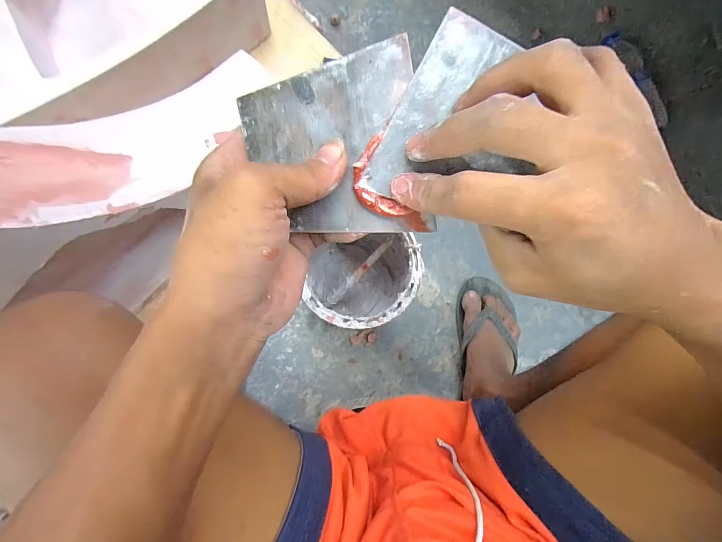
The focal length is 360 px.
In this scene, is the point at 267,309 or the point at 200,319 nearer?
the point at 200,319

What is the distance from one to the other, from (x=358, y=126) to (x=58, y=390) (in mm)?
233

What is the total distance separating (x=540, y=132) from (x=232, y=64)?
1.665 ft

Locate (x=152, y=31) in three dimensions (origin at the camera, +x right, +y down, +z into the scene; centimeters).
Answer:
(-30.5, -35.1, 52.1)

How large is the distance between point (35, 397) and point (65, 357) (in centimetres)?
2.4

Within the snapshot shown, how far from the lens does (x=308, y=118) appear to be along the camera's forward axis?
7.83 inches

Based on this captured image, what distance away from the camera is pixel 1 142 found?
34.2cm

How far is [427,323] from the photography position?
667mm

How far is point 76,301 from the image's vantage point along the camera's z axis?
0.237m

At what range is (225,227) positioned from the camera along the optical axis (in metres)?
0.155

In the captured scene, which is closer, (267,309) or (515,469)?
(267,309)

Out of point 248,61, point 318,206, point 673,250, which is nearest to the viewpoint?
point 673,250

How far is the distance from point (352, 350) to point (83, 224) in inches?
17.15

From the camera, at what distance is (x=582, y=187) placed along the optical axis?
133mm

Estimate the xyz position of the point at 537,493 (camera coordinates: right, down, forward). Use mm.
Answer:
(166, 210, 335)

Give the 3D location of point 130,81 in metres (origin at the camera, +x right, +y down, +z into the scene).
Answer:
(-0.345, -0.284, 0.533)

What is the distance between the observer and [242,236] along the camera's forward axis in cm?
15.5

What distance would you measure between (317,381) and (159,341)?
50.1 cm

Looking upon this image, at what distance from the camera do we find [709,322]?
162 mm

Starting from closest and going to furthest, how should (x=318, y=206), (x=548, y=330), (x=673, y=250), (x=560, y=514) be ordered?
(x=673, y=250), (x=318, y=206), (x=560, y=514), (x=548, y=330)

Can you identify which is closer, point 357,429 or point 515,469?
point 515,469

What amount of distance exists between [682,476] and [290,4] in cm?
86.7

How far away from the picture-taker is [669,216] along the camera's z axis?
149mm
